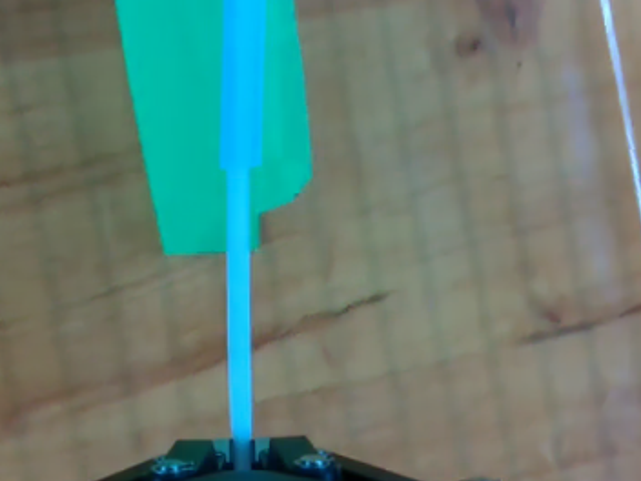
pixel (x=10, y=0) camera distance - 0.57 m
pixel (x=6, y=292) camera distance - 0.57 m
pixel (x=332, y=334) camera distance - 0.62 m
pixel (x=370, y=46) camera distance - 0.64 m
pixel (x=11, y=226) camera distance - 0.57 m
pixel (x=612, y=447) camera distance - 0.67 m
